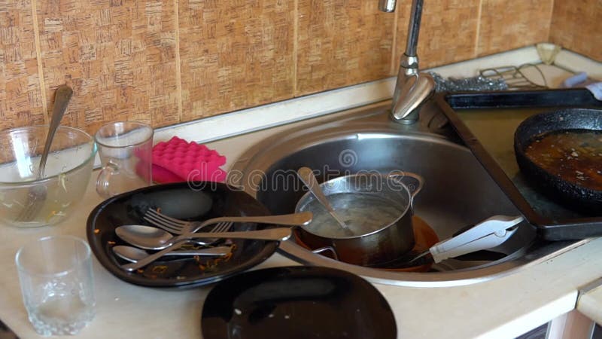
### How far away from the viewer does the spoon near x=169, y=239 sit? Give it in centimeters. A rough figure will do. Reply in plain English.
Maybe 137 cm.

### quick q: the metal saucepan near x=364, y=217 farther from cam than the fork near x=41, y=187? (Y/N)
Y

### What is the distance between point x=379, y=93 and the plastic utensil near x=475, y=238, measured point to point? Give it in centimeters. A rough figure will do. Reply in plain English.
Roughly 40 cm.

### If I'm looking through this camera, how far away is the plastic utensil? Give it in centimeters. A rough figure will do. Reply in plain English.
About 149 cm from the camera.

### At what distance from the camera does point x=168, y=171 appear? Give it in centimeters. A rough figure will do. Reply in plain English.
That's 153 cm.

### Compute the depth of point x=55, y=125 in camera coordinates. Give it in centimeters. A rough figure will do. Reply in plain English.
147 cm or so.

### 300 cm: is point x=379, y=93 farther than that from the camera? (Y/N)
N

